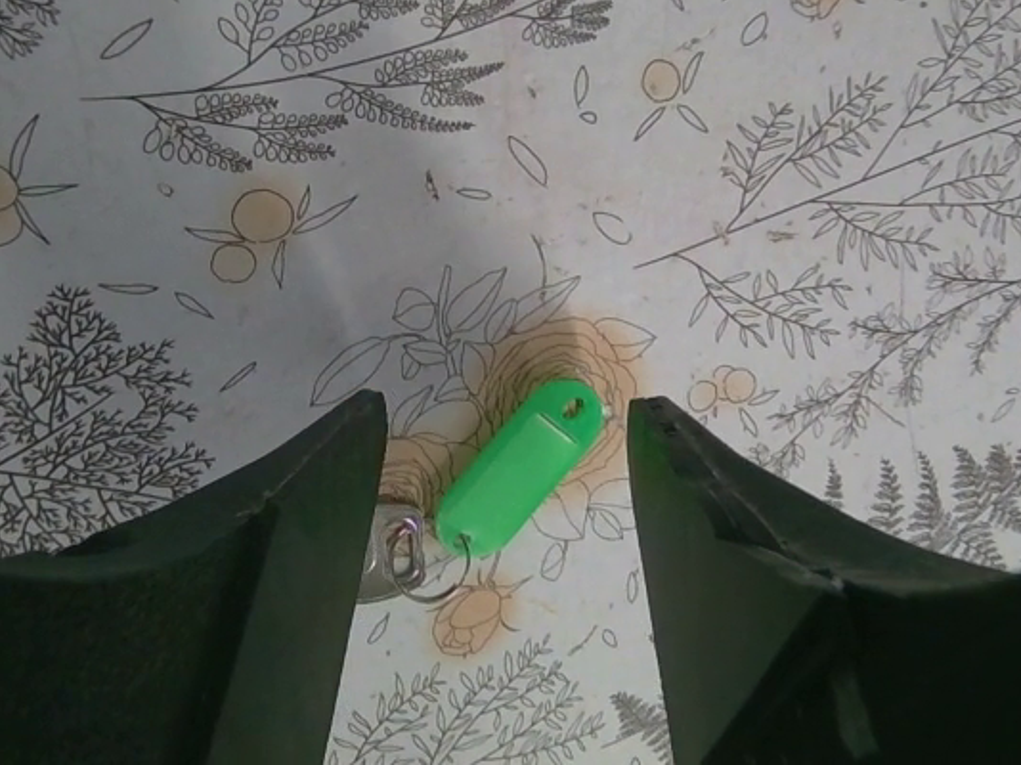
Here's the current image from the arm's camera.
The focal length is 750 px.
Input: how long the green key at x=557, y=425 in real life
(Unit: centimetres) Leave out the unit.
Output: 4.9
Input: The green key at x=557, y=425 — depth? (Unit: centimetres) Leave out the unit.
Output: 16.9
